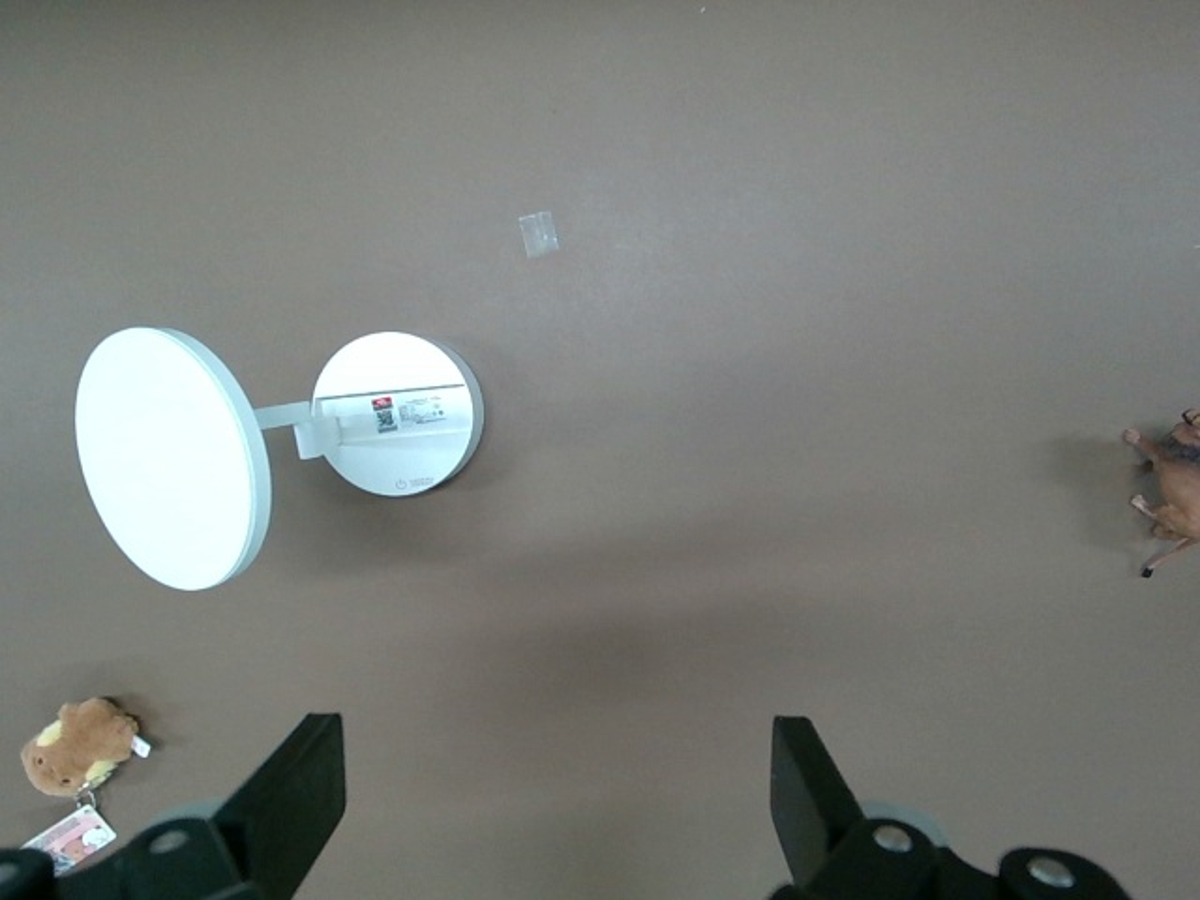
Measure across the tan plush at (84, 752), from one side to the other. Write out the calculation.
Real span ≈ 5.6 cm
Edge pixels: (55, 724), (108, 775)
Apparent span = √((108 − 55)² + (775 − 724)²) = 74 px
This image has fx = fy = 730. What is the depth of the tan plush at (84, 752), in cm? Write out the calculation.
Depth = focal length × real span ÷ apparent span = 730 × 5.6 ÷ 74 = 55.2 cm
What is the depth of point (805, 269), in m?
0.528
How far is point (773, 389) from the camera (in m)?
0.538
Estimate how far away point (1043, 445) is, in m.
0.535
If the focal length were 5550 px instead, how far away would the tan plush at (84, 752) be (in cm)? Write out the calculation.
Depth = focal length × real span ÷ apparent span = 5550 × 5.6 ÷ 74 = 420.0 cm
